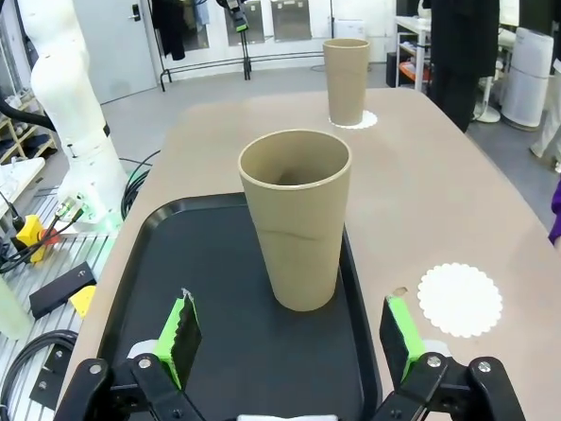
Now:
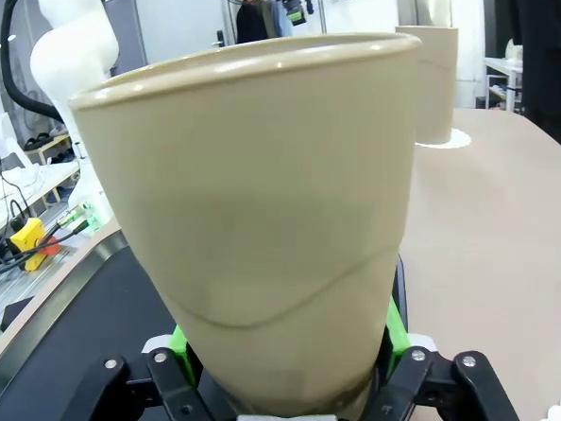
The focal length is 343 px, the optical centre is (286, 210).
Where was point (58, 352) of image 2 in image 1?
[152, 295]
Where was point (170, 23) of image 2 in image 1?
[86, 0]
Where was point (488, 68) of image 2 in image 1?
[399, 26]
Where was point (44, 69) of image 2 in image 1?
[46, 90]
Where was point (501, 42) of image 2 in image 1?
out of view
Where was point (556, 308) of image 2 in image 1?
[430, 227]
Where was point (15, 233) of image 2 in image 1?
[19, 231]
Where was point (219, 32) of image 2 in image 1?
[134, 6]
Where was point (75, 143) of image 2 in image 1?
[66, 145]
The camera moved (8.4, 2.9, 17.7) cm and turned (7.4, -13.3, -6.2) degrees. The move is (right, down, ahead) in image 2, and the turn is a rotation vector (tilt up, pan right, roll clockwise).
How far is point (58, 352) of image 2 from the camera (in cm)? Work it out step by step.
Same point in image 1: (152, 295)
Lens distortion: too large to triangulate
Depth by eye: about 18.9 cm
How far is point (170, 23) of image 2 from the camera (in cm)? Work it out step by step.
Same point in image 1: (86, 0)
Lens distortion: too large to triangulate
Depth by eye: about 335.7 cm
